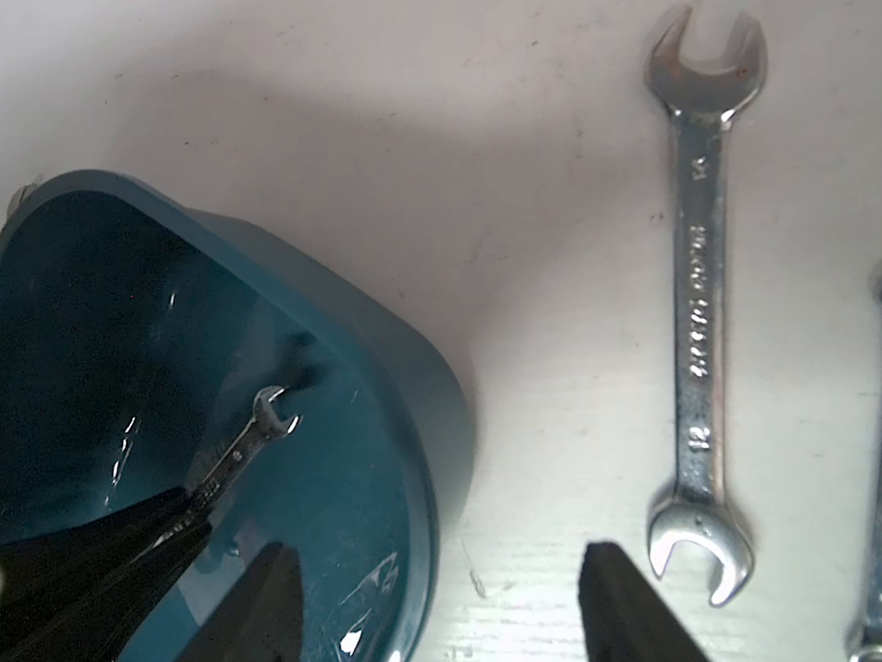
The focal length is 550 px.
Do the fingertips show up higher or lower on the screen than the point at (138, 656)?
The fingertips are higher in the image.
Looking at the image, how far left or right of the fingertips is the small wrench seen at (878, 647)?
Just about 11.1 centimetres right.
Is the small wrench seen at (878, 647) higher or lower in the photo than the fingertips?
In the photo, the small wrench seen at (878, 647) appears lower than the fingertips.
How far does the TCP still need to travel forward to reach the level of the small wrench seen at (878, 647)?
2.1 centimetres in the pointing direction.
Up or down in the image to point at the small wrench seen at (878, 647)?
Camera frame says down.
